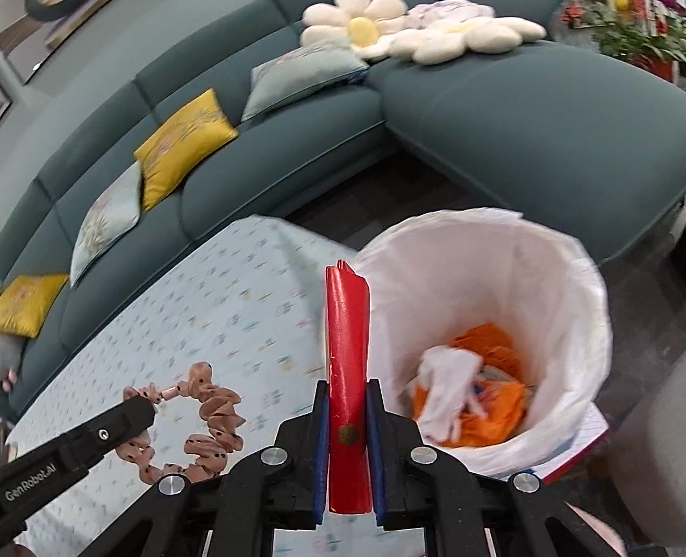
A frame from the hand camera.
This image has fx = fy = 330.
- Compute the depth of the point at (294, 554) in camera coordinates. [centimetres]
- around 20.3 centimetres
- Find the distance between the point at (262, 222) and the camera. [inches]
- around 21.5 inches
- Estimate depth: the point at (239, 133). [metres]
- around 1.032 metres
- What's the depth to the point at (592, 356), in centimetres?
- around 19.0 centimetres
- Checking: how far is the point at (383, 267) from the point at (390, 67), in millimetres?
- around 928 millimetres
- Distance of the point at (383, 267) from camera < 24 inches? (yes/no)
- yes
